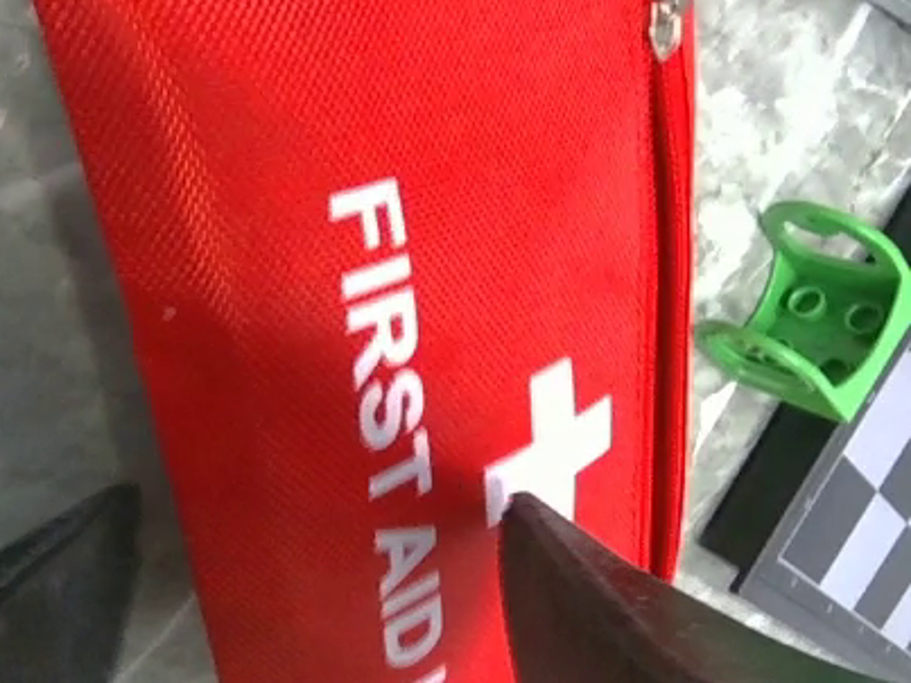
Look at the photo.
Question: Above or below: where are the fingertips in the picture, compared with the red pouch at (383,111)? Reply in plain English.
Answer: In the picture, the fingertips are below the red pouch at (383,111).

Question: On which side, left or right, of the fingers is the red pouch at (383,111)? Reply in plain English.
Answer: To bring the tool in line with the red pouch, nudge it right.

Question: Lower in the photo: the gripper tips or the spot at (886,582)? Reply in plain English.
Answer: The spot at (886,582) is lower in the photo.

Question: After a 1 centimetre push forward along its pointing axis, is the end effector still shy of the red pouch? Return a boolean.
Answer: True

